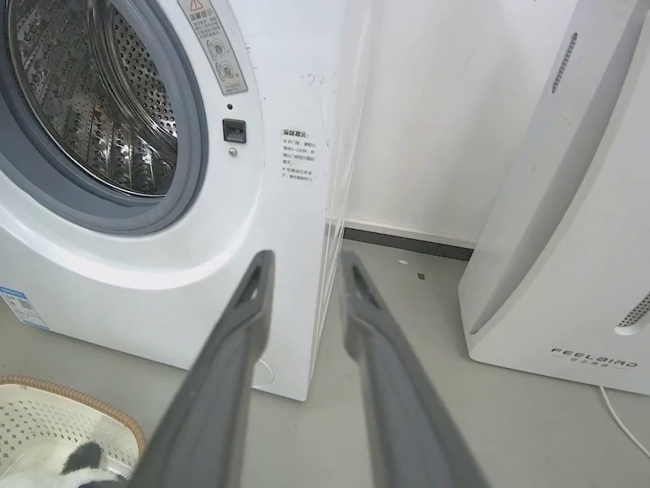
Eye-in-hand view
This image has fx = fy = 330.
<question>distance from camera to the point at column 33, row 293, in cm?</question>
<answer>54.1 centimetres.</answer>
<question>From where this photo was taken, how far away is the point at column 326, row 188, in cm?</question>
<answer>The point at column 326, row 188 sits about 31.5 centimetres away.</answer>
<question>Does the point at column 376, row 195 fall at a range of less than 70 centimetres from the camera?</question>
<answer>No</answer>
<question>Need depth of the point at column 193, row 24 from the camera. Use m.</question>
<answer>About 0.266 metres.</answer>
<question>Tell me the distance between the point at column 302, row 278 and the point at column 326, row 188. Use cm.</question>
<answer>Best guess: 12.2 centimetres.</answer>
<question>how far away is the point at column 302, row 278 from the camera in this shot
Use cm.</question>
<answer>Depth: 39.0 centimetres.</answer>
